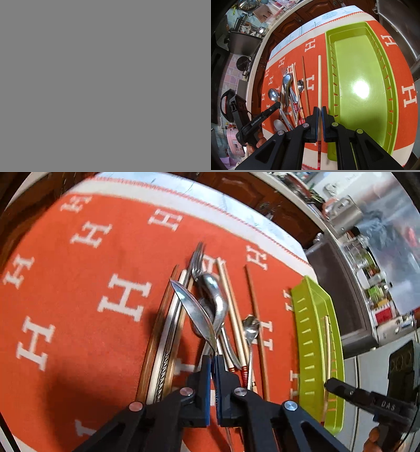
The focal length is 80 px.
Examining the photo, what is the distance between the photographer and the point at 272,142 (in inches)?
2.07

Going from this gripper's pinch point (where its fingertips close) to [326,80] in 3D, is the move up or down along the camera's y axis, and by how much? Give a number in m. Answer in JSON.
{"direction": "up", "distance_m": 0.061}

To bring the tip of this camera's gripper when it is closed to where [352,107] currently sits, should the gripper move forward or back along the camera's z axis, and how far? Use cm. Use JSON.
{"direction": "forward", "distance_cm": 2.3}

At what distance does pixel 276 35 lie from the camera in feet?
2.125

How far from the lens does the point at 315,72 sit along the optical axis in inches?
8.79

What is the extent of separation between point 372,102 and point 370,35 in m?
0.156

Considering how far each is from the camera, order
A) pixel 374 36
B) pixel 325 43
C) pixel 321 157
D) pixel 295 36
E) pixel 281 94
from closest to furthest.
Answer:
1. pixel 374 36
2. pixel 321 157
3. pixel 325 43
4. pixel 281 94
5. pixel 295 36

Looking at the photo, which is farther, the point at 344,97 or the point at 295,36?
the point at 295,36

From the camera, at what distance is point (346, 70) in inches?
6.86

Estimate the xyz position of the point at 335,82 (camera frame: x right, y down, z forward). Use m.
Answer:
(0.033, -0.015, 0.160)

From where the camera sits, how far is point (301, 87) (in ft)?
0.763

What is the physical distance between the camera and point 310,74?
231 mm

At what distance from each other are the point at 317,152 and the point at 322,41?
33.5 centimetres

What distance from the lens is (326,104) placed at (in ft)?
0.611

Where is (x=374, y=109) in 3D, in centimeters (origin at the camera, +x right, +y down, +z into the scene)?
(10.9, 3.9, 12.8)

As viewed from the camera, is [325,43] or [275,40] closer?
[325,43]

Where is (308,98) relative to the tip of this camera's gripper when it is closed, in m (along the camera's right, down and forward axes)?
(-0.029, -0.013, 0.088)

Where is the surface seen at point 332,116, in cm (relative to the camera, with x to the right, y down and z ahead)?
(1.7, 3.4, 9.6)

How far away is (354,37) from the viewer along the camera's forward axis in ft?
0.573

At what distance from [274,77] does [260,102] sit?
1.001 feet

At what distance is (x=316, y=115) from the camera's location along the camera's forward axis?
0.099 meters

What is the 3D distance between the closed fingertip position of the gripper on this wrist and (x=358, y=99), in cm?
8.4

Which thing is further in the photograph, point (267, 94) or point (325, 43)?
point (267, 94)

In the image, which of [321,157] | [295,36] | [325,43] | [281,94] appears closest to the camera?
[321,157]

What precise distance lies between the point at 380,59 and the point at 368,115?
0.116 m

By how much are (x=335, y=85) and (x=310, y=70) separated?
0.352ft

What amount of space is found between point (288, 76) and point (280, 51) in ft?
0.812
